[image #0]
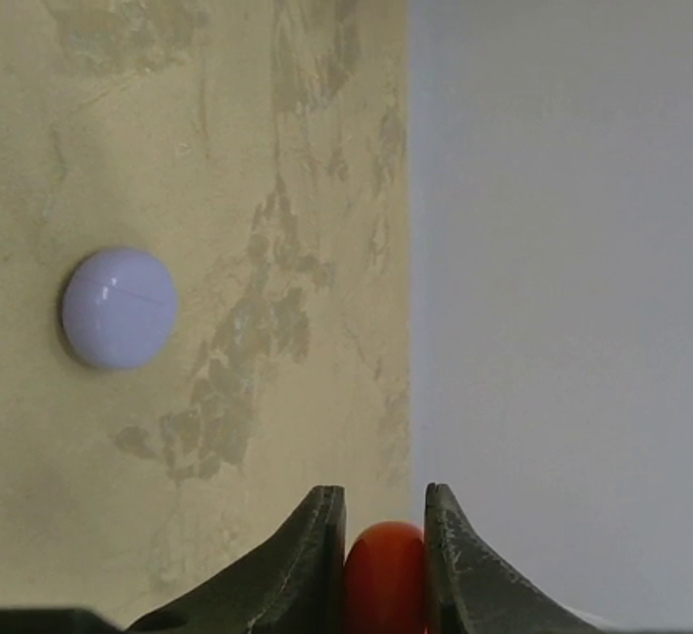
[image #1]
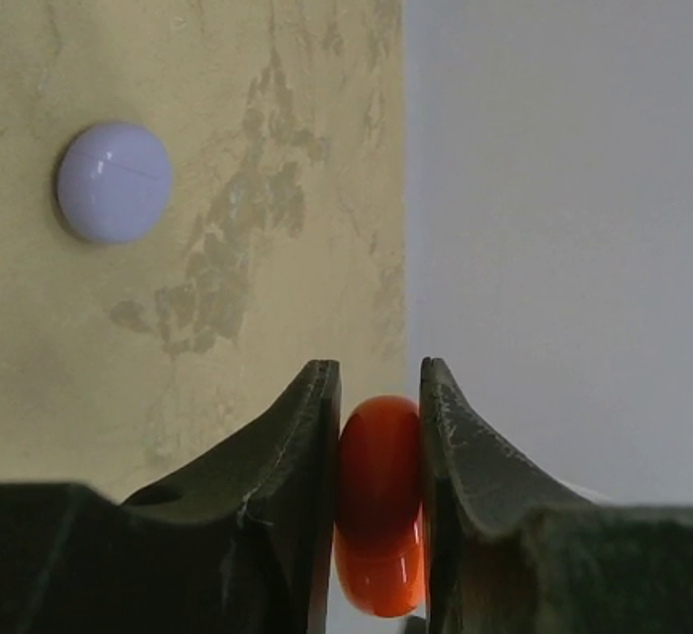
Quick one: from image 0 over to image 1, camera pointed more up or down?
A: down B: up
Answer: A
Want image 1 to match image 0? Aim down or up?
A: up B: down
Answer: A
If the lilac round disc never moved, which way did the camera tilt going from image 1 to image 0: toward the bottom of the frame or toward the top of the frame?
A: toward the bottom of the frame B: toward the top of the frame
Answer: B
